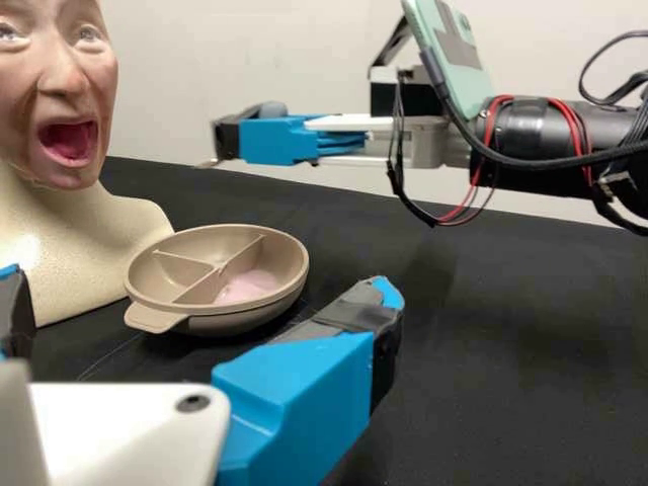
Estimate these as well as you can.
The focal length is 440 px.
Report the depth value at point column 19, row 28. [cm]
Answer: 26.0cm.
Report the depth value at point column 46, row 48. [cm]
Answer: 26.6cm.
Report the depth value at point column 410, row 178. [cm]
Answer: 65.1cm.
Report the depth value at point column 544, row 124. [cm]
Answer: 24.7cm.
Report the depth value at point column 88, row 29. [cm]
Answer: 29.4cm.
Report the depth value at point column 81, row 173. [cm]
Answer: 31.7cm.
